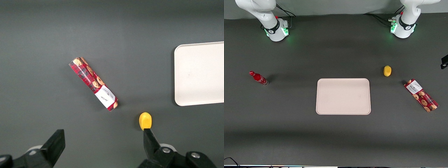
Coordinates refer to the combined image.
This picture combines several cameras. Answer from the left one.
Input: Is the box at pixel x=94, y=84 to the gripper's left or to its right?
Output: Left.
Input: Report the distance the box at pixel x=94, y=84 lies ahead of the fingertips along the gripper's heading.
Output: 342 millimetres.
